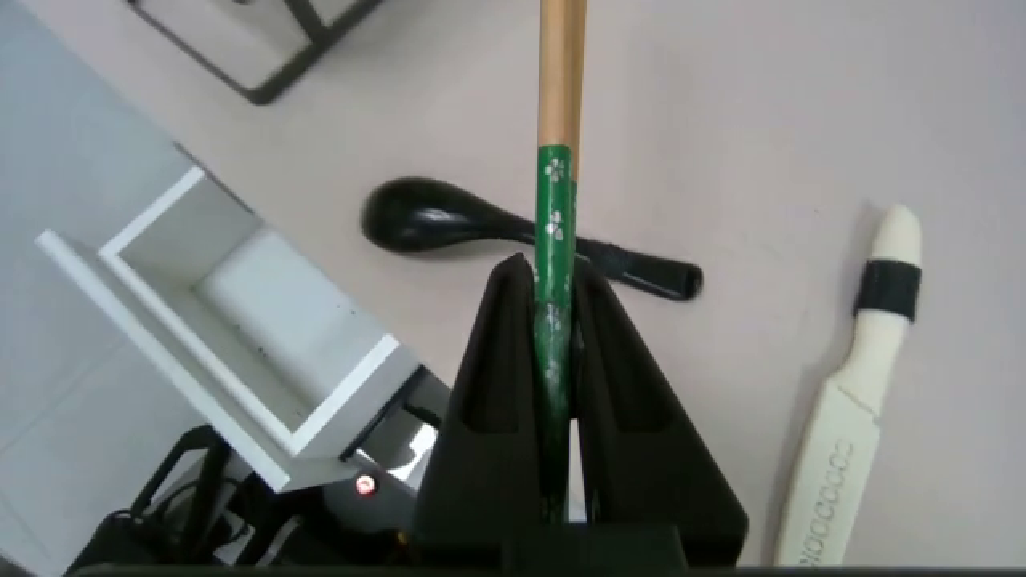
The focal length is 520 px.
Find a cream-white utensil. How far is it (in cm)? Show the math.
Position in the image: (847, 419)
Edge pixels: (824, 381), (884, 399)
Size in the image = sqrt((884 - 824)**2 + (399 - 381)**2) = 63 px
Real size ~ 2.6 cm
Distance from the camera = focal length * real size / size in the image = 520 * 2.6 / 63 = 21.5 cm
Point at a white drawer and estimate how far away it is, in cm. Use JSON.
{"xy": [241, 321], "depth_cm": 66.9}
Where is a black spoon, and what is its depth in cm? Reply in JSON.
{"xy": [465, 225], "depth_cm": 23.0}
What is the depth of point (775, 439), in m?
0.224
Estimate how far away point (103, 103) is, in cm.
113.3
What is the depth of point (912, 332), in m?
0.237
